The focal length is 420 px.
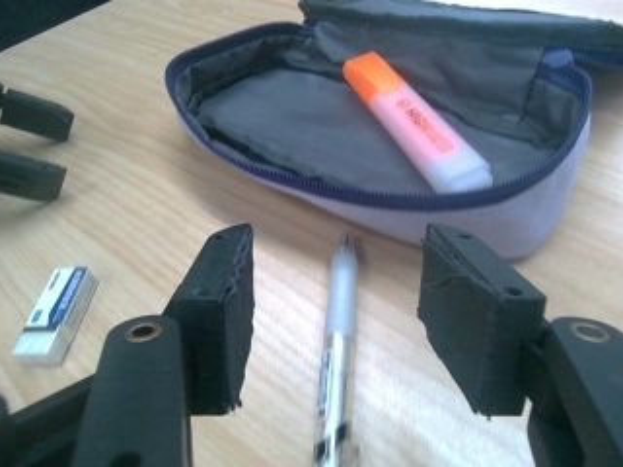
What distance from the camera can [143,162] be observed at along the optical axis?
0.262 meters

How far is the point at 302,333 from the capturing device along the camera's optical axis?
0.169m

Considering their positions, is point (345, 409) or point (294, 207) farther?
point (294, 207)

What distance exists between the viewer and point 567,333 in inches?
2.62

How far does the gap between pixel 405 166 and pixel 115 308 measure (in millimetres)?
155

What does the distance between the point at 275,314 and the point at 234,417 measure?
4.3cm

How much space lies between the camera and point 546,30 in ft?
0.680

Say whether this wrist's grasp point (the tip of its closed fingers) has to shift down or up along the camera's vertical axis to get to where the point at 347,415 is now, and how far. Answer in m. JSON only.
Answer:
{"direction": "down", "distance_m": 0.055}

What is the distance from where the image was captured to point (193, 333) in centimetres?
7.2

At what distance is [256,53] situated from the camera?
288mm

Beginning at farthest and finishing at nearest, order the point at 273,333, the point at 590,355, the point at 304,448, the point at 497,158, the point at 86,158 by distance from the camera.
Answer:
the point at 86,158 → the point at 497,158 → the point at 273,333 → the point at 304,448 → the point at 590,355

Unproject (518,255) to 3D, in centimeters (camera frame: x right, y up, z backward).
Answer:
(8.4, -0.9, -17.3)

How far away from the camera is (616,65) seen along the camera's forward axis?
0.204 metres

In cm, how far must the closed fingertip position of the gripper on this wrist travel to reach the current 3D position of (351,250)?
7.3

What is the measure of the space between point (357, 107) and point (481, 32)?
77mm

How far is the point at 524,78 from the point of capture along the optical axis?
21.8cm

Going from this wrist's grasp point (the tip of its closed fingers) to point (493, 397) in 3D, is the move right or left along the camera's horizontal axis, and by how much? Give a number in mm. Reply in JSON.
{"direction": "right", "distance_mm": 26}

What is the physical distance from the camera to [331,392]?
0.474 feet

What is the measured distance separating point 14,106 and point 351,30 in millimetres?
225

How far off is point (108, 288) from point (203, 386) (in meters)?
0.146

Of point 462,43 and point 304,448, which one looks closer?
point 304,448

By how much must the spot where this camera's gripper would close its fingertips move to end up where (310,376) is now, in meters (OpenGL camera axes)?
(-0.007, -0.047, -0.044)

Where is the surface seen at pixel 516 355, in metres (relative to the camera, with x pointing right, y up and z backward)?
(0.035, -0.021, -0.073)

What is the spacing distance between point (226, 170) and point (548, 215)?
0.165 metres

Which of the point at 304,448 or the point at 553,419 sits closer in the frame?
the point at 553,419

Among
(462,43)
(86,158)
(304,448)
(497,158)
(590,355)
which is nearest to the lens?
(590,355)

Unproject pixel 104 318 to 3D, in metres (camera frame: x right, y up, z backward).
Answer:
(-0.093, -0.038, -0.187)
